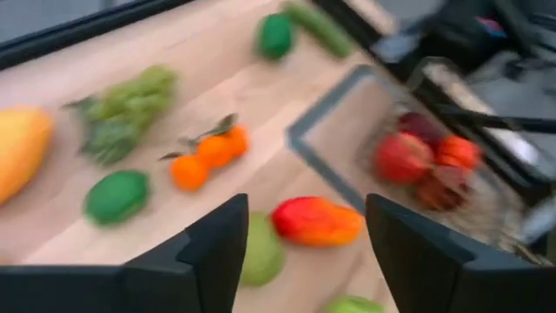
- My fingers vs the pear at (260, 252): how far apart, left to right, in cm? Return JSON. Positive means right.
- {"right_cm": -3.1}
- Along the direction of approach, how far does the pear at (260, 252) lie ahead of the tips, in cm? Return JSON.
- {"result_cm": 13.9}
